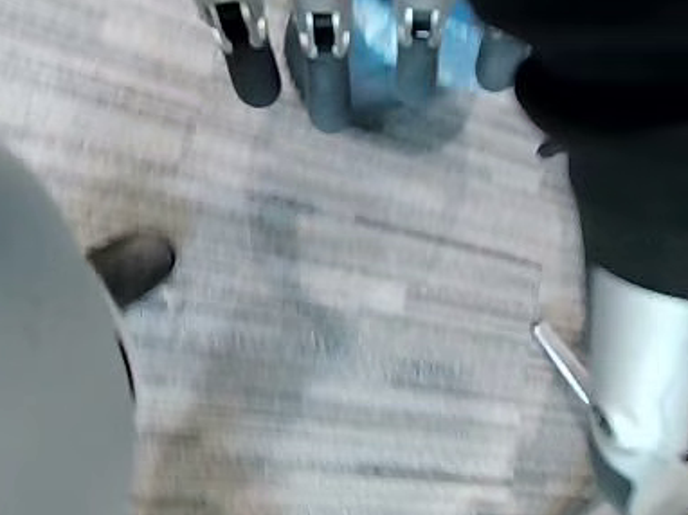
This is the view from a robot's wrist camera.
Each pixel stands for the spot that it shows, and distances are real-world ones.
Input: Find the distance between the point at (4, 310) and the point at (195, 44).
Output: 50.3 cm.
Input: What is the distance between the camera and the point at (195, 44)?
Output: 58.4 cm.
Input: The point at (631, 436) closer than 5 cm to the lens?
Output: No.
